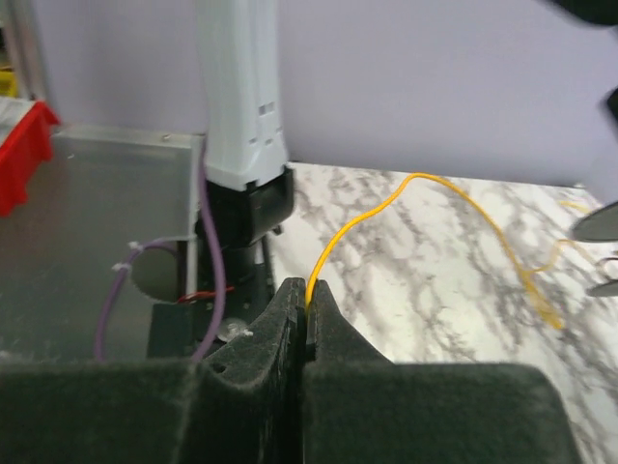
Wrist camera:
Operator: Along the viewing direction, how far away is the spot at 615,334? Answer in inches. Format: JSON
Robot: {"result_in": 21.8}
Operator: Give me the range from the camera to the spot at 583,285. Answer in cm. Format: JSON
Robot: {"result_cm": 62.1}
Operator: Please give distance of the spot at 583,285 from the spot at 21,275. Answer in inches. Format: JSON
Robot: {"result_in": 29.0}
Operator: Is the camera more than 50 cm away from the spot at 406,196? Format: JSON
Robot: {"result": true}
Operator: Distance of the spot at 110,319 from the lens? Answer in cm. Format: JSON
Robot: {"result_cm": 41.5}
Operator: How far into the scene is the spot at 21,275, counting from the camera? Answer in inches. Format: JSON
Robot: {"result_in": 16.9}
